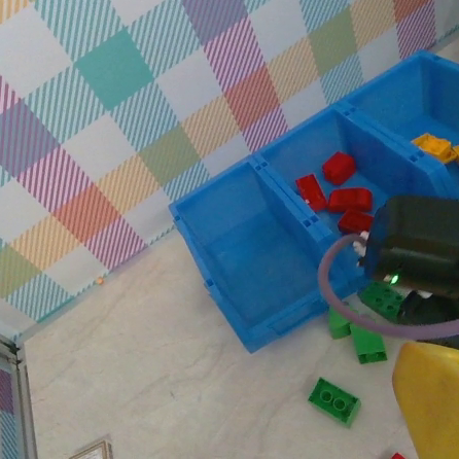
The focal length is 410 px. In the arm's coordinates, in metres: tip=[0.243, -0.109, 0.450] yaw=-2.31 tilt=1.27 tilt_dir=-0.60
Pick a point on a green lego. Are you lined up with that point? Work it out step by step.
Green lego: at (329, 397)
Going straight down, the gripper lands: below the image
Error right in the image ≈ -0.009 m
Error up in the image ≈ 0.134 m
Image right, in the arm's axes = (cos(yaw), sin(yaw)) = (cos(-2.31), sin(-2.31)) = (-0.674, -0.739)
Image up, in the arm's axes = (-sin(yaw), cos(yaw)) = (0.739, -0.674)
Move = error right × image right + error up × image up = -0.009 × (-0.674, -0.739) + 0.134 × (0.739, -0.674) = (0.105, -0.084) m
New position = tip + move = (0.243, -0.109) + (0.105, -0.084) = (0.348, -0.193) m
Length of the move = √(0.105² + (-0.084)²) = 0.134 m
Lined up (within 0.02 m)? 0.134 ≥ 0.02, so no
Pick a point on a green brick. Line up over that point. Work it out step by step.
Green brick: at (368, 343)
Going straight down, the gripper lands: below the image
Error right in the image ≈ 0.050 m
Error up in the image ≈ 0.180 m
Image right, in the arm's axes = (cos(yaw), sin(yaw)) = (cos(-2.31), sin(-2.31)) = (-0.674, -0.739)
Image up, in the arm's axes = (-sin(yaw), cos(yaw)) = (0.739, -0.674)
Move = error right × image right + error up × image up = 0.050 × (-0.674, -0.739) + 0.180 × (0.739, -0.674) = (0.099, -0.158) m
New position = tip + move = (0.243, -0.109) + (0.099, -0.158) = (0.342, -0.267) m
Length of the move = √(0.099² + (-0.158)²) = 0.186 m
Lined up before moving (within 0.02 m)? 0.186 ≥ 0.02, so no
